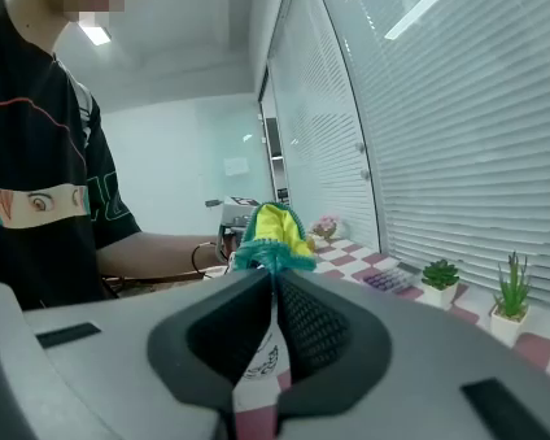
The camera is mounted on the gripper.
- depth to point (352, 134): 2.2 ft
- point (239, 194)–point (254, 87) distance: 5.2 ft
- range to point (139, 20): 4.7 ft
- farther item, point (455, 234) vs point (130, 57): Point (130, 57)
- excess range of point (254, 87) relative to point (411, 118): 6.5 ft
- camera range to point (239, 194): 8.5 ft
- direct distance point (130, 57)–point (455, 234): 12.7 ft
